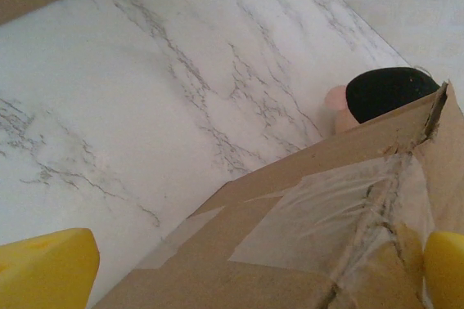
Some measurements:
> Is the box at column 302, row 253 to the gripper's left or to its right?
right
